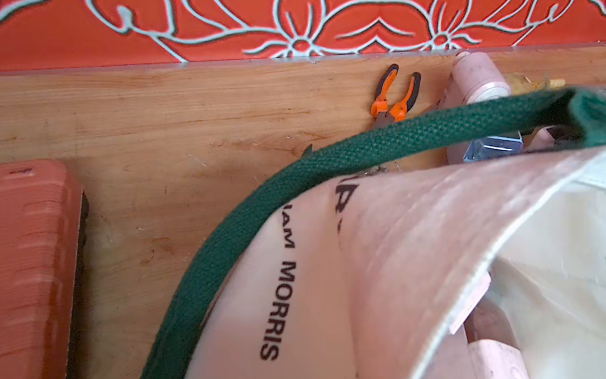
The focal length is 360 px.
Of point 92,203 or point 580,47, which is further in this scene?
point 580,47

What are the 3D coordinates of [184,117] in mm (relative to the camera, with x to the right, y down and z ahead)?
(-130, -76, 451)

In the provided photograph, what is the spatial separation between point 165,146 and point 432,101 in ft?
1.107

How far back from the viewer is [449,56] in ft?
1.818

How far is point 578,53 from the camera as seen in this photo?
59.3 cm

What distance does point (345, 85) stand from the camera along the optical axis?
1.621ft

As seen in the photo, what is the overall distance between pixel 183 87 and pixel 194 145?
98 mm

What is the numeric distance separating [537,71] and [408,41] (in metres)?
0.225

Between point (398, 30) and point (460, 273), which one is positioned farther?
point (398, 30)

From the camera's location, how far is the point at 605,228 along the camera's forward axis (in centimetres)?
16.6

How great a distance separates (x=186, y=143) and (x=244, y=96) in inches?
3.77

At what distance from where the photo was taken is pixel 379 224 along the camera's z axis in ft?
0.366

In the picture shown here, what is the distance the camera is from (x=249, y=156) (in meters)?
0.416

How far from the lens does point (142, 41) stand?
502mm

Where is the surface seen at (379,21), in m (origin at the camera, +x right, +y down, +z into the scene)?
(0.115, -0.230, 0.532)

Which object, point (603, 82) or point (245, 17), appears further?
point (603, 82)

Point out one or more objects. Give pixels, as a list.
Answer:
- green strap (235, 222)

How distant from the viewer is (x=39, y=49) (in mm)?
493
